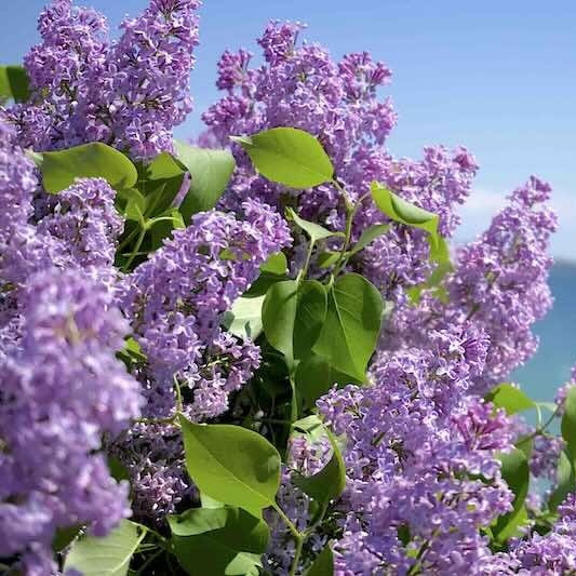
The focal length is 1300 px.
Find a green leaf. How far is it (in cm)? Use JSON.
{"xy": [350, 325], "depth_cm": 84.5}
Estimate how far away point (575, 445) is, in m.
0.969
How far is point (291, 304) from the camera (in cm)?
83.5
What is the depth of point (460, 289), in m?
1.006
